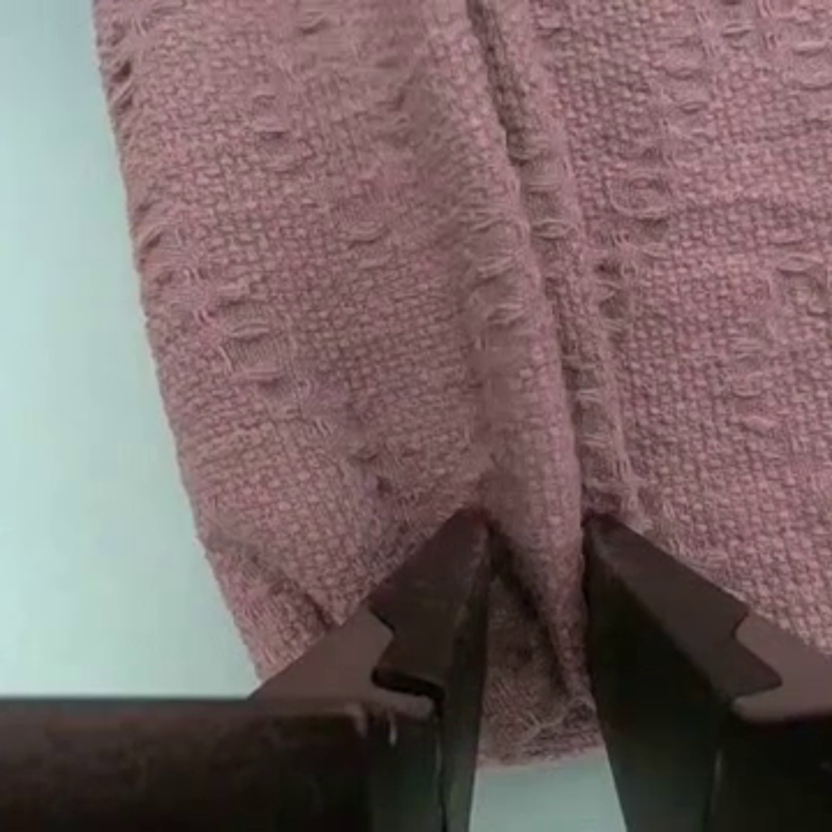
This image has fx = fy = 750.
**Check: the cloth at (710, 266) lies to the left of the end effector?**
no

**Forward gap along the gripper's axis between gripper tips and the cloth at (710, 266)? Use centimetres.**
2.4 cm

